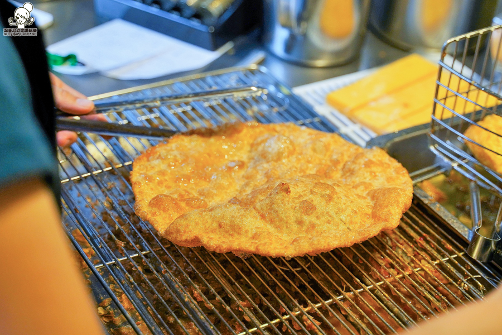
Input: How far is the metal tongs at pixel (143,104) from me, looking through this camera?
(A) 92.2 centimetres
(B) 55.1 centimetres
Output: B
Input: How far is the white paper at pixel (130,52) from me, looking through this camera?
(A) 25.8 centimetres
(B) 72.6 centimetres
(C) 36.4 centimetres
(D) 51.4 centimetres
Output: B
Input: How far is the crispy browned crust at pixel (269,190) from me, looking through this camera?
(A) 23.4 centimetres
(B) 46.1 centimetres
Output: B
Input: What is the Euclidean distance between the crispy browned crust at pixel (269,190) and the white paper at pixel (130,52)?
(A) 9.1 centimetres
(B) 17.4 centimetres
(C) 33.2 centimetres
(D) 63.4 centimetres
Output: C
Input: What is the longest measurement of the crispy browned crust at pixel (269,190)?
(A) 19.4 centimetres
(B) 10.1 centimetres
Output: A
